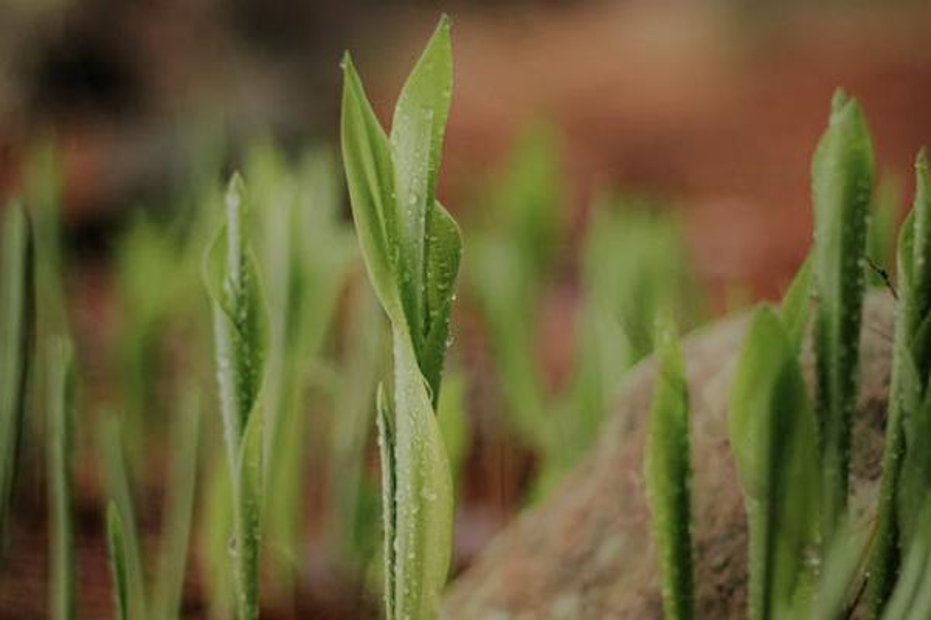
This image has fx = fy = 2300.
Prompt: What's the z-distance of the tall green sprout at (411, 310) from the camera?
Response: approx. 0.486 meters

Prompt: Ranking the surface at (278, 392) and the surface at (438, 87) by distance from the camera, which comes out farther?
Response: the surface at (278, 392)

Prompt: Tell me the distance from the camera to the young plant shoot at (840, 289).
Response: approx. 0.507 meters

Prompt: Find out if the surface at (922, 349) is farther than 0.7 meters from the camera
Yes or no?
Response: no

